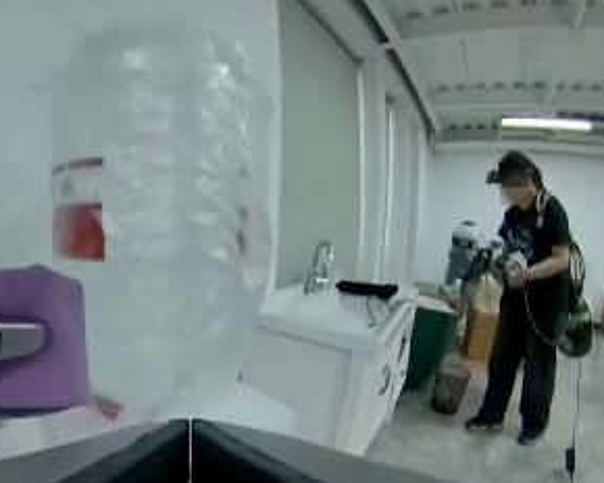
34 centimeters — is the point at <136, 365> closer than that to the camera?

Yes.

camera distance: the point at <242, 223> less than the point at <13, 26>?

Yes.

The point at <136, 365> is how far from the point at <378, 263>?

263.9 centimeters.

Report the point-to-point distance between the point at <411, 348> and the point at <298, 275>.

92.2 centimeters.

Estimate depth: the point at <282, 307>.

118.4 centimeters.

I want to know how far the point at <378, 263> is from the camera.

277.6 centimeters.

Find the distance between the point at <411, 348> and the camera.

203.8 centimeters.

